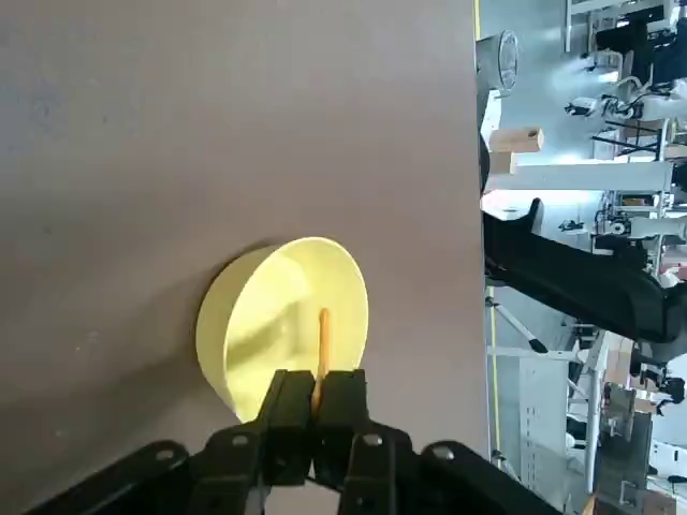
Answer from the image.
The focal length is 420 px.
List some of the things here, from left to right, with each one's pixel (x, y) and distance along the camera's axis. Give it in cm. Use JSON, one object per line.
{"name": "yellow bowl", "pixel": [258, 318], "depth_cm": 26.6}
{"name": "metal trash can", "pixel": [497, 55], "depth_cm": 177.5}
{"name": "wooden block", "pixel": [500, 162], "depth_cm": 178.2}
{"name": "wooden block", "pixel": [521, 140], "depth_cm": 198.8}
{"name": "black office chair", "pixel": [604, 293], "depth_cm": 72.7}

